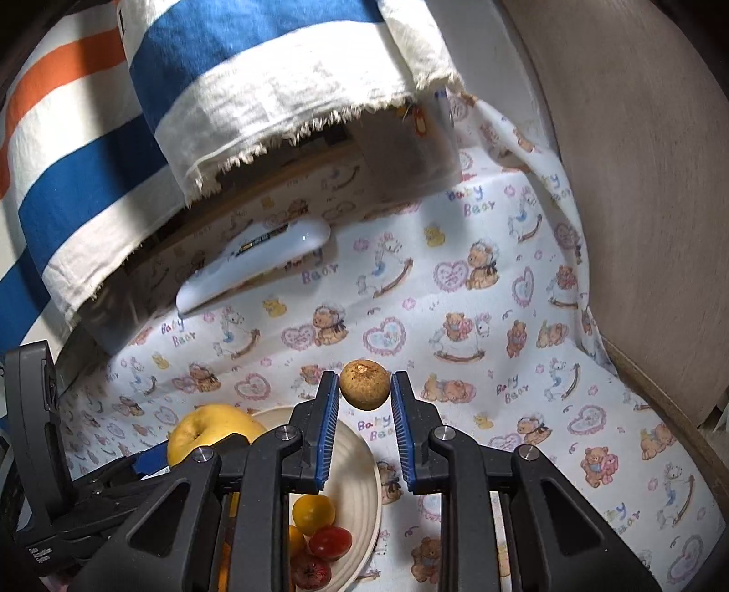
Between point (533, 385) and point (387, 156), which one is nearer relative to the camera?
point (387, 156)

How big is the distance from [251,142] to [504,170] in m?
0.203

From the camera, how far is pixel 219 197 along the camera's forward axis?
0.300 metres

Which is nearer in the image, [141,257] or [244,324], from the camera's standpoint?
[244,324]

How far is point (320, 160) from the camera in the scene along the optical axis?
289 mm

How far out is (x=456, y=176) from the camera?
0.659 ft

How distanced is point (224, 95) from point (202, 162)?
3.7cm

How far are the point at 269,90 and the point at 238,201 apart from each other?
9.06 inches

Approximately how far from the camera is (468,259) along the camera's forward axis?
20.6 centimetres

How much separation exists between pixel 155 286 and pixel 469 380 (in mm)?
378

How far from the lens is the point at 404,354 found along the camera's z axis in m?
0.235

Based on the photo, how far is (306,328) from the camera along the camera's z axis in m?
0.220

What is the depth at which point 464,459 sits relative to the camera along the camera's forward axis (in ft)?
0.208

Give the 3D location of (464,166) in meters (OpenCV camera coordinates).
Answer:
(0.097, -0.136, 0.234)

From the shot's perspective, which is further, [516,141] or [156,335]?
[156,335]

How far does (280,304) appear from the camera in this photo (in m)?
0.205

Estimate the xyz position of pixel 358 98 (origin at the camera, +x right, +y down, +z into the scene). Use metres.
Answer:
(-0.003, -0.096, 0.103)

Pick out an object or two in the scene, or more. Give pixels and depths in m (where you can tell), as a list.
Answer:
- small brown round fruit (365, 384): 0.117 m
- yellow fruit (210, 431): 0.152 m
- wooden panel (638, 182)
